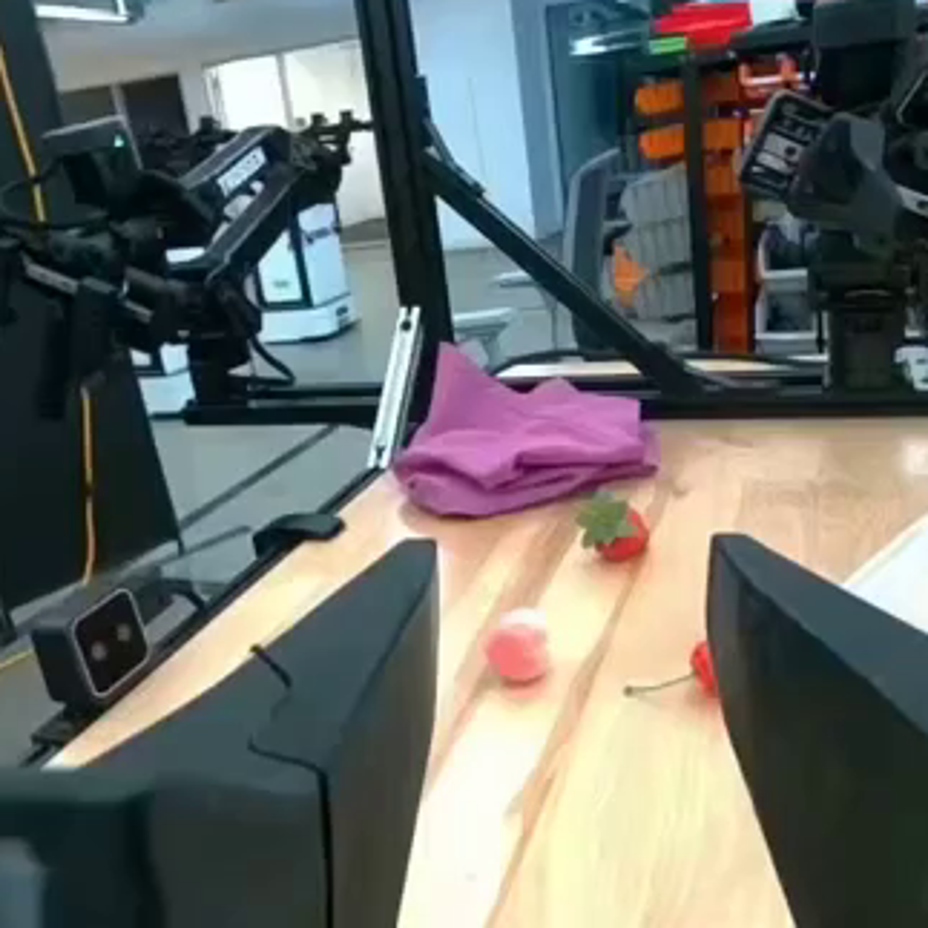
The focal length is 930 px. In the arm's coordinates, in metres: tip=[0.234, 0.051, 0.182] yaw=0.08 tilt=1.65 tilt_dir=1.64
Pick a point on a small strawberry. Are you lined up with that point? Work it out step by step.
Small strawberry: pixel (613, 530)
Where the gripper would land, going straight down: below the image
Gap right in the image ~ 0.045 m
Gap up in the image ~ 0.400 m
Image right, in the arm's axes = (cos(yaw), sin(yaw)) = (cos(0.08), sin(0.08)) = (0.997, 0.080)
Image up, in the arm's axes = (-sin(yaw), cos(yaw)) = (-0.080, 0.997)
Move = gap right * image right + gap up * image up = 0.045 * (0.997, 0.080) + 0.400 * (-0.080, 0.997) = (0.013, 0.402) m
Goal = tip + move = (0.234, 0.051) + (0.013, 0.402) = (0.247, 0.453) m
Length of the move = sqrt(0.013**2 + 0.402**2) = 0.402 m
Lined up (within 0.02 m)? 0.402 >= 0.02, so no
